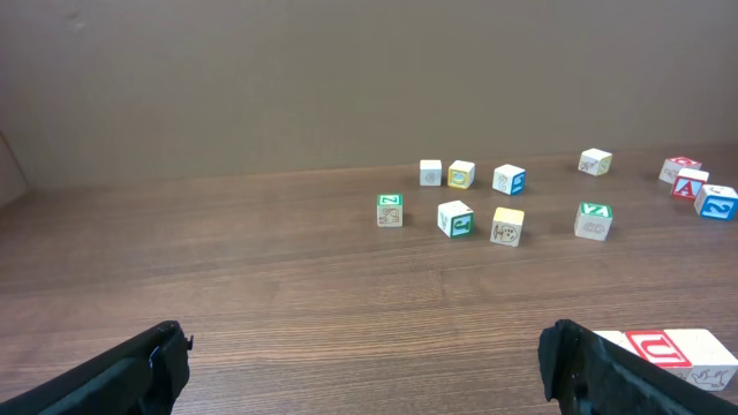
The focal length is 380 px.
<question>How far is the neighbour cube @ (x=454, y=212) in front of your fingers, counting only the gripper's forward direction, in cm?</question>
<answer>31.1 centimetres</answer>
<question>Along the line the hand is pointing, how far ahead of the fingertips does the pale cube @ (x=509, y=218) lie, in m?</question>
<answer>0.292 metres</answer>
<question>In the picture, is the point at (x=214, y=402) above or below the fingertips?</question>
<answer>Below</answer>
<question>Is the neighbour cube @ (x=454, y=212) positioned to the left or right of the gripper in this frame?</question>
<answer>Right</answer>
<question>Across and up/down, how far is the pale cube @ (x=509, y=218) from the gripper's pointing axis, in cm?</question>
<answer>15.3 centimetres right, 11.7 centimetres down</answer>
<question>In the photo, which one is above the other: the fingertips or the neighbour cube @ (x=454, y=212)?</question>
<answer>The neighbour cube @ (x=454, y=212)</answer>
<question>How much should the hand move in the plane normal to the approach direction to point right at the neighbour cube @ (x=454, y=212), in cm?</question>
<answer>9.8 centimetres right, 12.0 centimetres down</answer>
